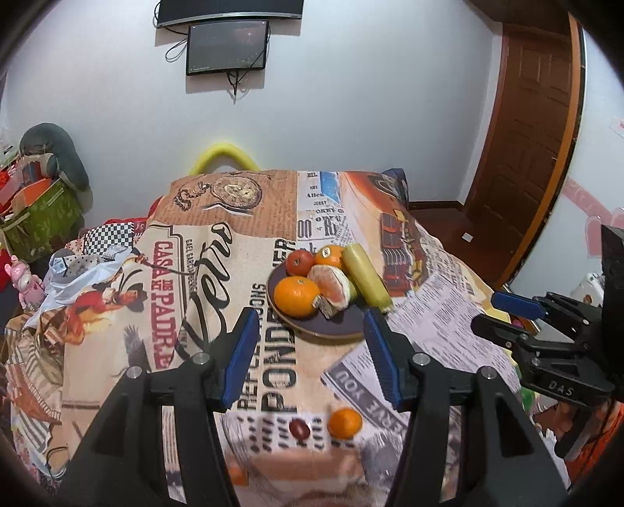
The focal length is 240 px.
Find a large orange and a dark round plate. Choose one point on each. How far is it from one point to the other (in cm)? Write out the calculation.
Large orange: pixel (295, 295), depth ~ 30.5 cm
Dark round plate: pixel (345, 326), depth ~ 32.2 cm
Offset in the image plane ~ 8.4 cm
Depth offset = 32.2 - 30.5 = 1.7 cm
Straight-line distance = sqrt(offset in the image plane**2 + depth offset**2) = sqrt(8.4**2 + 1.7**2) = 8.6 cm
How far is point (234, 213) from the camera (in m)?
0.497
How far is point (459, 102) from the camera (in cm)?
135.2
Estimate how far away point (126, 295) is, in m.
0.280
